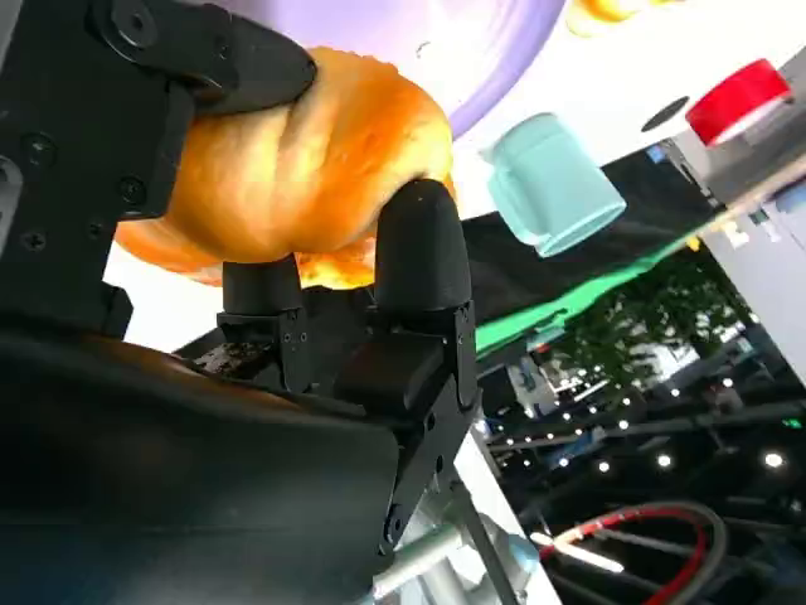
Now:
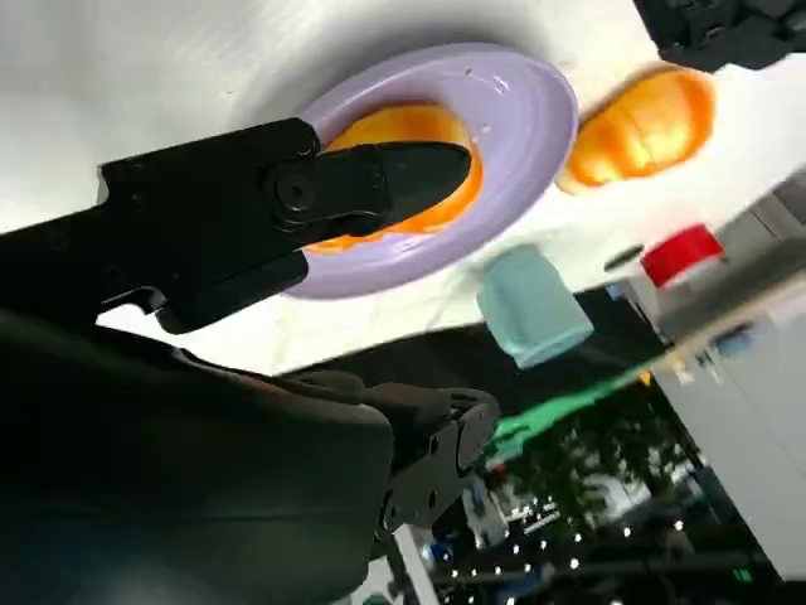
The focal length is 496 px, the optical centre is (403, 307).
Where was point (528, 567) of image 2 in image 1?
[579, 432]
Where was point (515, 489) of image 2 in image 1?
[562, 363]
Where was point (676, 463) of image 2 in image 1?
[727, 325]
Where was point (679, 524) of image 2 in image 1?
[728, 382]
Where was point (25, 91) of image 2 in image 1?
out of view
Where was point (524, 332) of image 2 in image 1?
[543, 218]
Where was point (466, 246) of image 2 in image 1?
[459, 126]
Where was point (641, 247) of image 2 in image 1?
[686, 99]
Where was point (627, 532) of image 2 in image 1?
[676, 393]
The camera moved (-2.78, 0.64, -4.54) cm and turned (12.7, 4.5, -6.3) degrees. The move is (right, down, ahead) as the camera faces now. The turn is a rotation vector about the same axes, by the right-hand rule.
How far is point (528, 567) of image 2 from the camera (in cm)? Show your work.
Same point in image 1: (579, 432)
Lens distortion: small
With the camera's turn undone = (579, 432) rotated by (-12.7, -4.5, 6.3) degrees = (528, 571)
Parallax in y = 571 - 567 = 4 px, too small to triangulate
Estimated depth ~ 448.8 cm
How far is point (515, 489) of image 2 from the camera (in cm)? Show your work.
Same point in image 1: (562, 363)
Lens distortion: small
With the camera's turn undone = (562, 363) rotated by (-12.7, -4.5, 6.3) degrees = (514, 492)
Parallax in y = 492 - 489 = 3 px, too small to triangulate
Estimated depth ~ 436.5 cm
